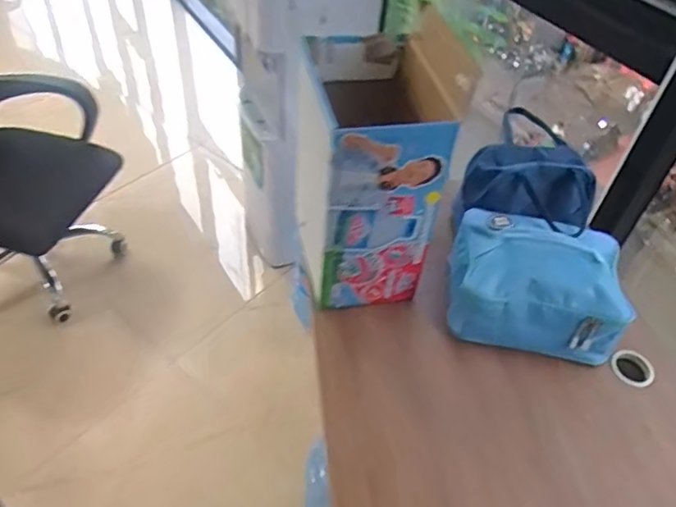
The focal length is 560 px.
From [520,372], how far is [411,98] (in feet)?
1.592

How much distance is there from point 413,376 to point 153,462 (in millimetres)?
953

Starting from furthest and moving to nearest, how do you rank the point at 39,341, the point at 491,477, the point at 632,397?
the point at 39,341, the point at 632,397, the point at 491,477

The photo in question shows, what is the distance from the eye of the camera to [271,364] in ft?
5.558

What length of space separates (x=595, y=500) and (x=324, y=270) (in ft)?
1.684

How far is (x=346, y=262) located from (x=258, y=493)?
2.831 ft

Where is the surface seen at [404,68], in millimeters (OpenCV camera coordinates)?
(107, -298, 897)

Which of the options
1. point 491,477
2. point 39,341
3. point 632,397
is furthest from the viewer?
point 39,341

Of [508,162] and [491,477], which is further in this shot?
[508,162]

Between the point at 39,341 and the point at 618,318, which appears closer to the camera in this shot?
the point at 618,318

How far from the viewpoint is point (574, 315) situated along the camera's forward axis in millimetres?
864

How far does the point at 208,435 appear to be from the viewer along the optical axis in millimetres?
1558

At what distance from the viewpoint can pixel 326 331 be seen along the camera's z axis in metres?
0.880

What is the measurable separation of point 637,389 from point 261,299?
124.7 centimetres

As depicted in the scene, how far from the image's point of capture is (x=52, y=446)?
153.0 cm

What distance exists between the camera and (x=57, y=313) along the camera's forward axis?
1790mm

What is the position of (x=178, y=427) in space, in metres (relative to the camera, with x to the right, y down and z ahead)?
(-0.453, 0.492, 1.578)

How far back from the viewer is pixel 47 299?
177.4 centimetres

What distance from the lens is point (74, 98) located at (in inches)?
66.44

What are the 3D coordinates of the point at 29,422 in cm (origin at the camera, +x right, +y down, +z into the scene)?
(-87.4, 48.1, 157.7)

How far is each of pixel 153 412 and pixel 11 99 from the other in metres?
1.030

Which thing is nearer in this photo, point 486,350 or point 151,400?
point 486,350

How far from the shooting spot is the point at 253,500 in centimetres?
143.8
